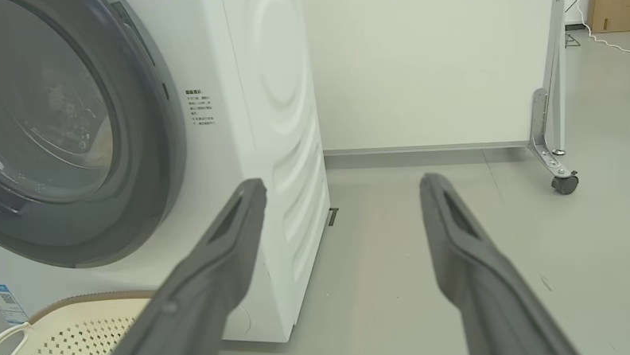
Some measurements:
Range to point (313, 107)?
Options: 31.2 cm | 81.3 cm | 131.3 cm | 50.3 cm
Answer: 81.3 cm
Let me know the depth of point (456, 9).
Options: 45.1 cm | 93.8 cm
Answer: 93.8 cm
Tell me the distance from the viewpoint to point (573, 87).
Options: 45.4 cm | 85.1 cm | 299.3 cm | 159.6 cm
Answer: 159.6 cm
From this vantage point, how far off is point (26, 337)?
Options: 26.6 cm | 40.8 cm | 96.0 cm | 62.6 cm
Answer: 62.6 cm
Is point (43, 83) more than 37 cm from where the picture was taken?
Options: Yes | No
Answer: Yes
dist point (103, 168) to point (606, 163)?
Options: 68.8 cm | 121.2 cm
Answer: 121.2 cm
